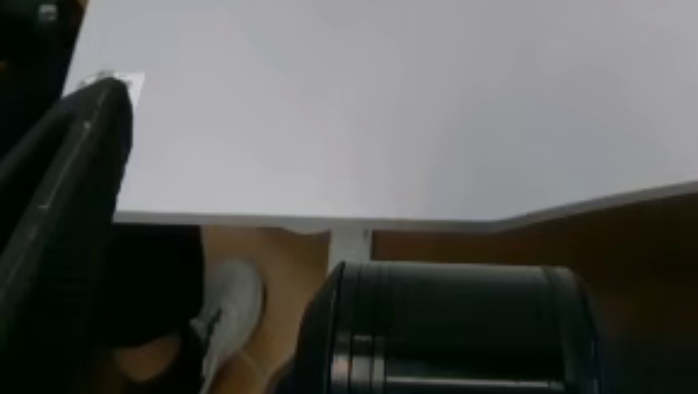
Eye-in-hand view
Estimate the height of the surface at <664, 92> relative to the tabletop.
0 millimeters
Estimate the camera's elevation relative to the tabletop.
379 millimeters
